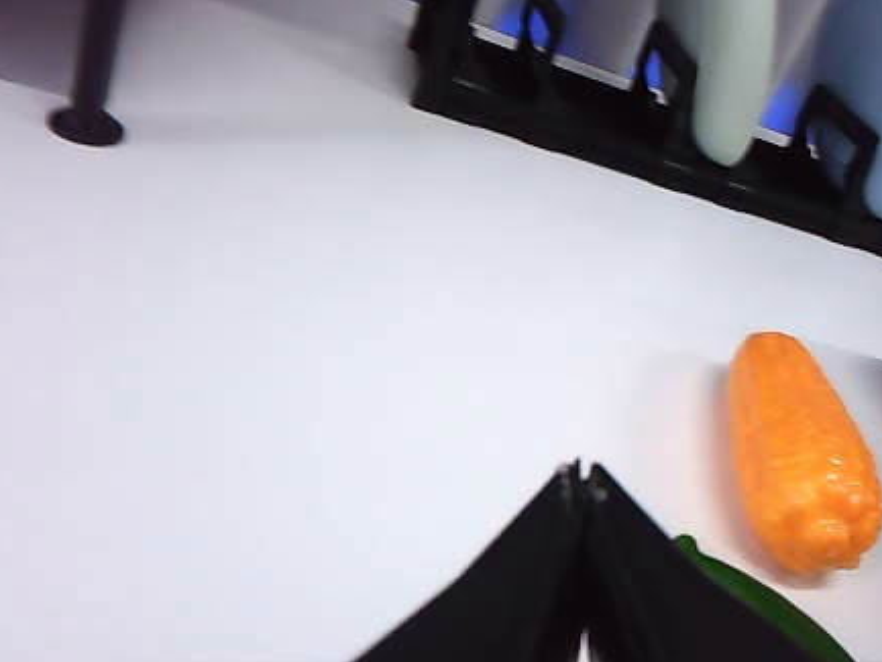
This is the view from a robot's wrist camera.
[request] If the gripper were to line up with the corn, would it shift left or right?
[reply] right
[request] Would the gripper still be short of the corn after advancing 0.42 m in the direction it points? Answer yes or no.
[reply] No
